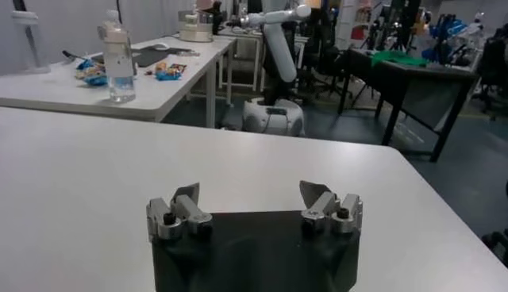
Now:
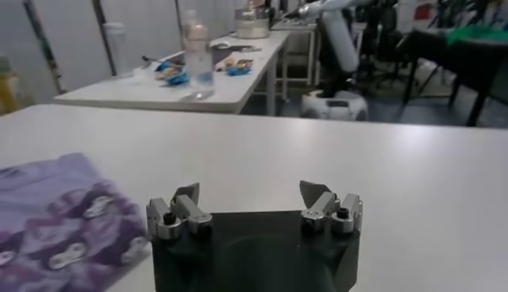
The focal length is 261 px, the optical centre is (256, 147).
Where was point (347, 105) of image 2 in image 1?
[285, 113]
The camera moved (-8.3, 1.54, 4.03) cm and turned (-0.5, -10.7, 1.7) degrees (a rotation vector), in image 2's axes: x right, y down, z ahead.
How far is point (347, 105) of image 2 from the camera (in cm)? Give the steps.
Match in image 1: (285, 113)
Lens distortion: small
With the camera's turn undone = (285, 113) rotated by (0.5, 10.7, -1.7) degrees = (335, 108)
Disparity in x = 335 - 347 = -12 px
Pixels from centre = 335 - 256 = 79 px
Depth = (focal length * move right - pixels from centre * move ahead) / disparity = (261 * (-8.3) - 79 * 4.03) / (-12) = (-2166.3 - 318.37) / (-12) = -2484.67 / (-12) = 207.1 cm
